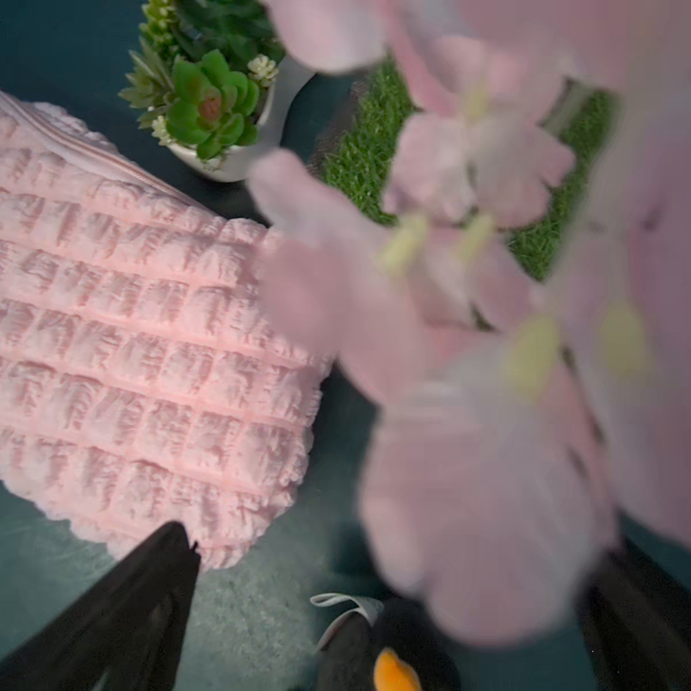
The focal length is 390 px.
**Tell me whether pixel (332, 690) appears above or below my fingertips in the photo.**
Pixel (332, 690) appears below the fingertips in the photo.

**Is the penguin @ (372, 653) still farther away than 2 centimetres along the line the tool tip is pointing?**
yep

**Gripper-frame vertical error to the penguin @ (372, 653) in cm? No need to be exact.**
Move 11 centimetres down.

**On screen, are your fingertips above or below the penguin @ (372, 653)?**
The fingertips appear above the penguin @ (372, 653) in the picture.

